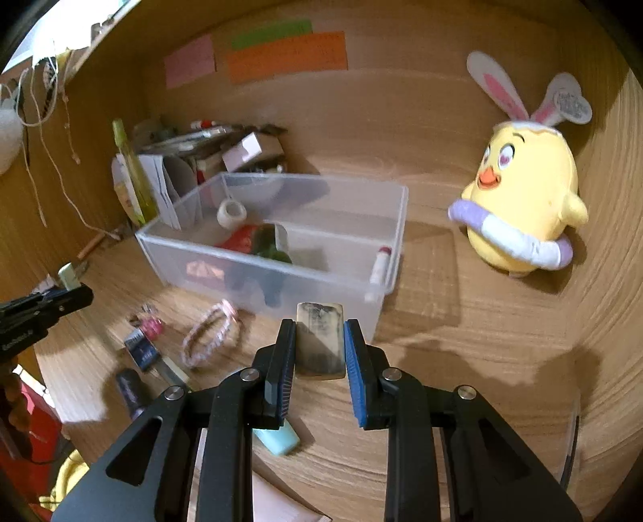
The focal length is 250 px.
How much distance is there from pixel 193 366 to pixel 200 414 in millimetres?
150

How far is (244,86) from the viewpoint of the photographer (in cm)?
32.8

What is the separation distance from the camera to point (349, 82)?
0.921ft

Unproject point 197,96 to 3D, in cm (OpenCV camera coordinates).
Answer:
(-23.3, -33.5, 36.0)

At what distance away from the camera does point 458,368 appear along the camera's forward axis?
167 millimetres

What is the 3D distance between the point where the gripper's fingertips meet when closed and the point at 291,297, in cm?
5.9

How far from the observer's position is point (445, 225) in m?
0.319

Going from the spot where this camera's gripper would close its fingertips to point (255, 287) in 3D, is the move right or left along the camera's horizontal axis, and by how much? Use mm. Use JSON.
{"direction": "left", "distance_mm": 49}

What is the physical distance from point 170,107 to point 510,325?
0.679 m

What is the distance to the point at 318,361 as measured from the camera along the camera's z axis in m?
0.111

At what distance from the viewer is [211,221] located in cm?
32.2

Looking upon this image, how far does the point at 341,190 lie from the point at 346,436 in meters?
0.247

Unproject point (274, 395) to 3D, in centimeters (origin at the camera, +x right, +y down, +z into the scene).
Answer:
(-1.3, 3.9, 6.8)

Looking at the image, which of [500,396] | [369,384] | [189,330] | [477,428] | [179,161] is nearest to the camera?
[477,428]

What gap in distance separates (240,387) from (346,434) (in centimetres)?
11.4

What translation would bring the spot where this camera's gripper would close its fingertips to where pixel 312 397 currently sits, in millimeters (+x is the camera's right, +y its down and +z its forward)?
(-4, 59, 35)

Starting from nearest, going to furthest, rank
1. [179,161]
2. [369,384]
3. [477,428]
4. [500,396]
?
1. [477,428]
2. [369,384]
3. [500,396]
4. [179,161]

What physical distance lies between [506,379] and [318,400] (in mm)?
158

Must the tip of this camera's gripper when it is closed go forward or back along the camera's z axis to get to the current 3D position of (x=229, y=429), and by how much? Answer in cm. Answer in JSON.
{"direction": "back", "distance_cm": 8.0}

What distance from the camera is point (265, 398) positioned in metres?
0.067

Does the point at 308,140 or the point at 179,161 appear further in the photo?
the point at 308,140

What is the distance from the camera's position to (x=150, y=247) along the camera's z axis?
22.1 centimetres

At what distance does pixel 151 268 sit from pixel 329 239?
0.255 metres

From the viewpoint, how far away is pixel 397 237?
179mm

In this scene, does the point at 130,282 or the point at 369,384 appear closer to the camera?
the point at 369,384

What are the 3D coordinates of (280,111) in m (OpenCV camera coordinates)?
(-0.059, -0.252, 0.344)
